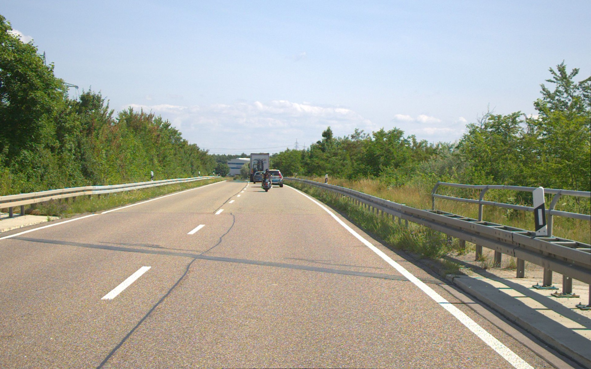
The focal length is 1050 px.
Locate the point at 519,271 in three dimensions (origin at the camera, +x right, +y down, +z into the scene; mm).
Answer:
(3229, 1288, 15048)

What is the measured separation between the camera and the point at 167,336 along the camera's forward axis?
960cm

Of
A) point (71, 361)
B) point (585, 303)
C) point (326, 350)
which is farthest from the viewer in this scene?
point (585, 303)

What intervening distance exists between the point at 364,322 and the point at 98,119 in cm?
4995

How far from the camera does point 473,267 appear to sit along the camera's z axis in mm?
15986

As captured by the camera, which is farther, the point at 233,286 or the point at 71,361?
the point at 233,286

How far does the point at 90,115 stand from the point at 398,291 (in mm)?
46783

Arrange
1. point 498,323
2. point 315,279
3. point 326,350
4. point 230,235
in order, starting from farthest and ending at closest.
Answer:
point 230,235 → point 315,279 → point 498,323 → point 326,350

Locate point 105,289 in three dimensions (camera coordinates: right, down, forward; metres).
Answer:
(-2.37, 1.37, 13.29)

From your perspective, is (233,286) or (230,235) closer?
(233,286)

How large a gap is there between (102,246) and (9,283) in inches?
254

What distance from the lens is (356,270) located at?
1622 cm

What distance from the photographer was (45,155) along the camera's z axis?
48.6 metres

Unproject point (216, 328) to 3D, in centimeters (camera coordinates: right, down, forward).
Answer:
(-74, 141, 1013)

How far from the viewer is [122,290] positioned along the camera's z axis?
13064 millimetres

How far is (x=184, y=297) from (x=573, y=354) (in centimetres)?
534

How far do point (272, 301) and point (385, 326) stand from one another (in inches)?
88.3

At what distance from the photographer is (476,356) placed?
8.72 meters

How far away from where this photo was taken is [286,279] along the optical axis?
1480 cm

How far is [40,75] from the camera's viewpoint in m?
43.8

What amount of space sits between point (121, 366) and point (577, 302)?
571cm

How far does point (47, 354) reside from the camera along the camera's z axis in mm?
8637

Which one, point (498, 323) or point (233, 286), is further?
point (233, 286)
